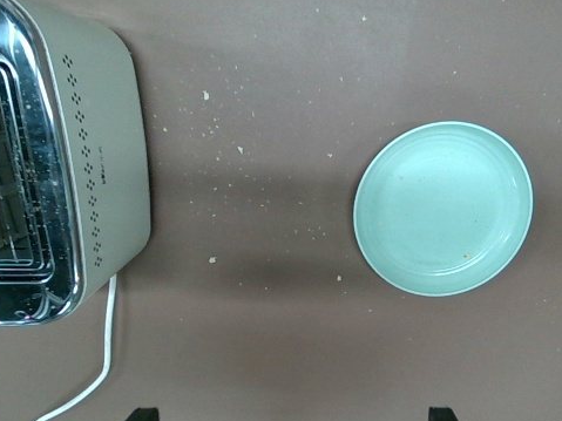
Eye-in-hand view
If a tag for the gripper must sit beside it facing the toaster, should it go on the gripper's left or right side? Return JSON. -> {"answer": "left"}
To extend this photo's scene beyond the gripper, continuing away from the toaster, should I add canvas on the left or right edge? Return JSON. -> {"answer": "right"}
